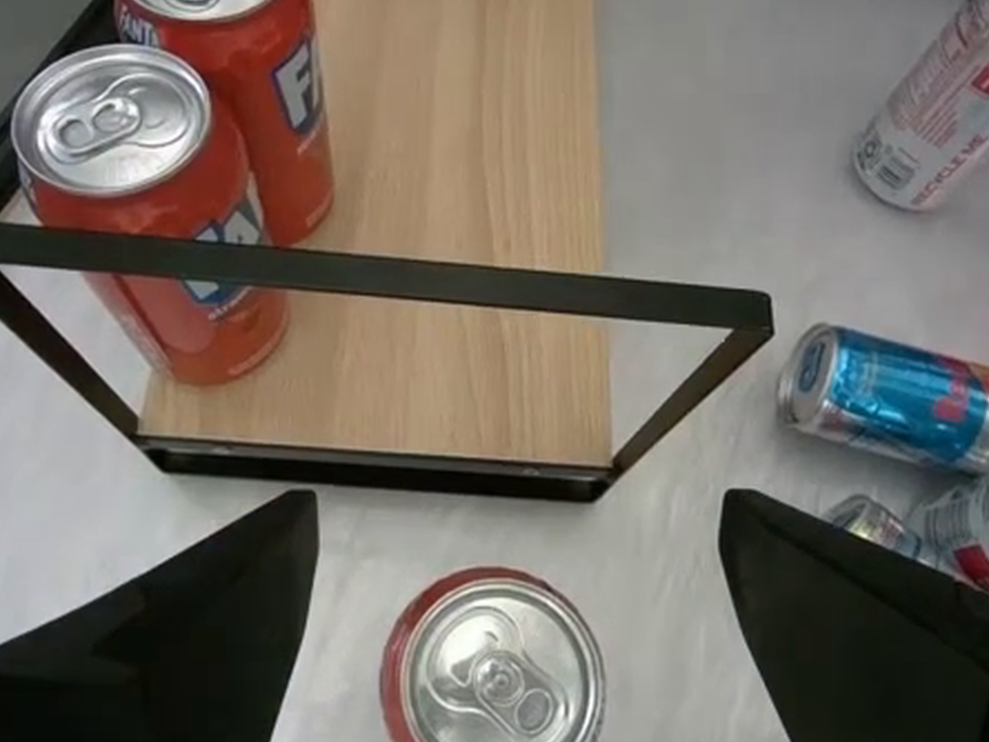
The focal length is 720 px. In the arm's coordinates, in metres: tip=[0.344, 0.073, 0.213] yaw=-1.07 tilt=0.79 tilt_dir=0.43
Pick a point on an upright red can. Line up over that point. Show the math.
Upright red can: at (494, 680)
Going straight down, the gripper lands at: (460, 616)
Error right in the image ≈ 0.009 m
Error up in the image ≈ -0.017 m
Image right, in the arm's axes = (cos(yaw), sin(yaw)) = (cos(-1.07), sin(-1.07)) = (0.480, -0.877)
Image up, in the arm's axes = (-sin(yaw), cos(yaw)) = (0.877, 0.480)
Move = error right × image right + error up × image up = 0.009 × (0.480, -0.877) + (-0.017) × (0.877, 0.480) = (-0.011, -0.016) m
Target = tip + move = (0.344, 0.073) + (-0.011, -0.016) = (0.333, 0.057) m
Distance to move = √((-0.011)² + (-0.016)²) = 0.019 m
Lined up before moving (within 0.02 m)? 0.019 < 0.02, so yes
